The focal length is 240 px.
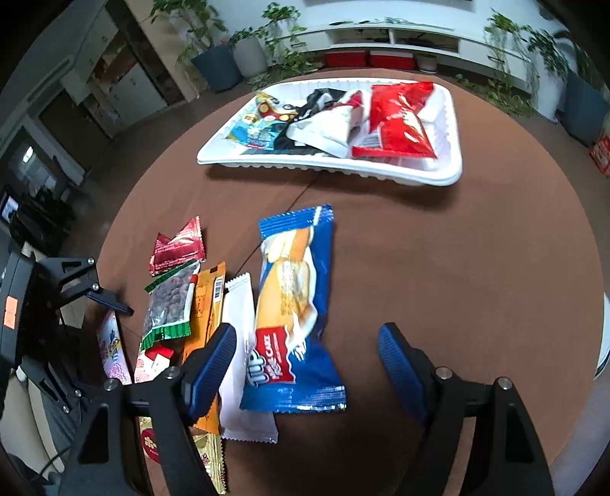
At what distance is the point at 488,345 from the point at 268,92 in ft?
1.392

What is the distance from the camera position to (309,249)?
0.496 ft

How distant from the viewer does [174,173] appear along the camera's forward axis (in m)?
0.310

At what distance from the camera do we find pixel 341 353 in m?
0.141

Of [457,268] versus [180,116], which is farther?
[180,116]

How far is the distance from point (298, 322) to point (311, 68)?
87.90 inches

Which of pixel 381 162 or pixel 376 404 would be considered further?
pixel 381 162

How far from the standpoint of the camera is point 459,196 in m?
0.167

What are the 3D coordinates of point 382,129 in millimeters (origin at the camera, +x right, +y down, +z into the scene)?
(71, -125, 182)

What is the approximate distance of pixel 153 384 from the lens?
0.062 metres

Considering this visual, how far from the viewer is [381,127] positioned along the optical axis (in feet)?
0.599

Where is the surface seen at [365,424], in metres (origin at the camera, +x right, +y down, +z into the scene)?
(0.037, 0.098, 0.116)

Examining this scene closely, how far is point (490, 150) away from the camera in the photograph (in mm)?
180

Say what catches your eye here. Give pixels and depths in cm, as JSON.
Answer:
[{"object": "blue pack", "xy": [293, 309], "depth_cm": 12.9}]

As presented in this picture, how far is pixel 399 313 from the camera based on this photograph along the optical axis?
0.142m

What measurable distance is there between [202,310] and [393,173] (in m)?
0.178

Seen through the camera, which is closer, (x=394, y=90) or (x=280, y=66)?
(x=394, y=90)

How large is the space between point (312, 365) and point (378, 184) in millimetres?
159
